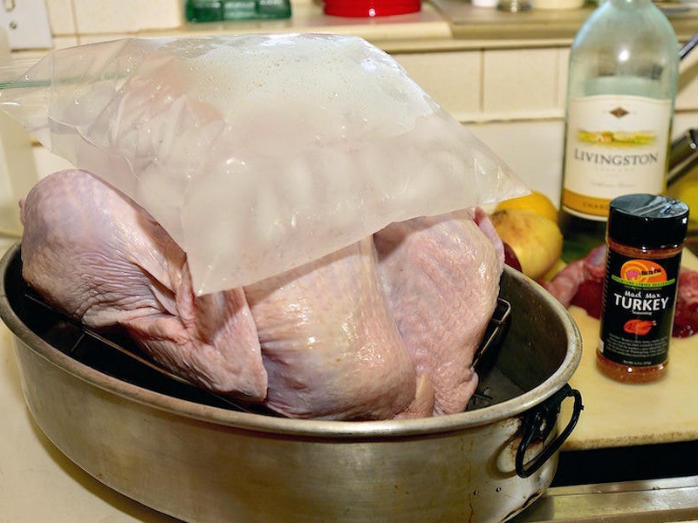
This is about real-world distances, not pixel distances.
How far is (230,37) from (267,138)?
6.8 inches

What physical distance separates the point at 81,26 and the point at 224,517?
2.65 feet

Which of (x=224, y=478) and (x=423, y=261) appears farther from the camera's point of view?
(x=423, y=261)

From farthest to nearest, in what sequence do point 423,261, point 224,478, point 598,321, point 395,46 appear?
1. point 395,46
2. point 598,321
3. point 423,261
4. point 224,478

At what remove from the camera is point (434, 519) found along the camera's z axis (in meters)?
0.56

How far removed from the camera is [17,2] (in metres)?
1.12

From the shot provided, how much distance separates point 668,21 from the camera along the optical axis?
1140mm

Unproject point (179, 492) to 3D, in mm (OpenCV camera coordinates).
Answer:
(-120, 163, 584)

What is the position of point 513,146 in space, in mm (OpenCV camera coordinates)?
(245, -171, 1234)

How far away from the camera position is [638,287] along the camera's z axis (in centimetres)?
77

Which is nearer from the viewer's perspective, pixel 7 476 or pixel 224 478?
pixel 224 478

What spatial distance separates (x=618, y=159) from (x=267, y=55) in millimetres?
596

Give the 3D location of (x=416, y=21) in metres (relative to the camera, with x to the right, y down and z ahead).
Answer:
(0.10, -0.34, 1.18)

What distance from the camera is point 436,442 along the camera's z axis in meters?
0.53

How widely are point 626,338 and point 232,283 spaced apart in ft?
1.47

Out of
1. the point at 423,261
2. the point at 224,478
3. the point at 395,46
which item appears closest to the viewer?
the point at 224,478

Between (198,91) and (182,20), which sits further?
(182,20)

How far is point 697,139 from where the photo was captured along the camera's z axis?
1.12 meters

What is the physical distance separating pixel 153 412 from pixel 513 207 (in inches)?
27.0

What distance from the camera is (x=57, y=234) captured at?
2.12 feet

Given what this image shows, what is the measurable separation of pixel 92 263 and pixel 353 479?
27 cm

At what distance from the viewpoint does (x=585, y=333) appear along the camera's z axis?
3.09 feet

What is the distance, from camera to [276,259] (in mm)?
545
